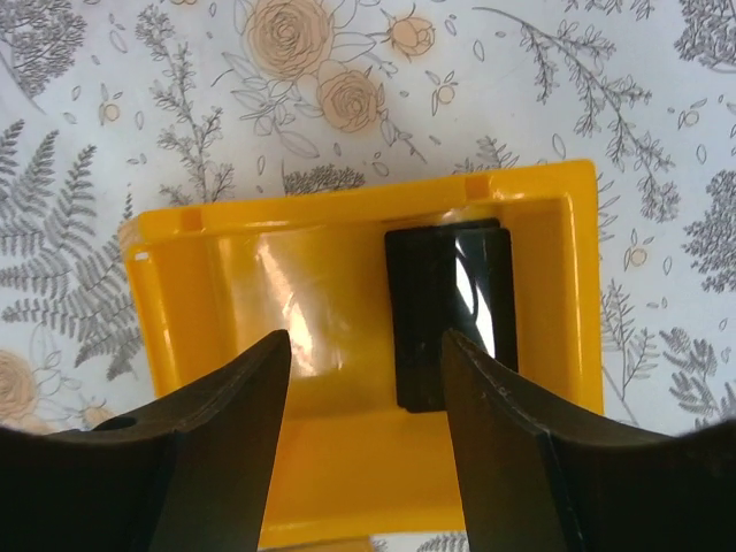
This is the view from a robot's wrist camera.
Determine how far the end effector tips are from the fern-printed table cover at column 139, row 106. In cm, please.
16.2

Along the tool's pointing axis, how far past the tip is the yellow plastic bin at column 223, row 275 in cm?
6.4

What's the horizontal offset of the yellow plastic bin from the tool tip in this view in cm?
left: 7.0

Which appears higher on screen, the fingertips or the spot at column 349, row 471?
the fingertips

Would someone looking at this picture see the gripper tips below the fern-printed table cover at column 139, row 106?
yes

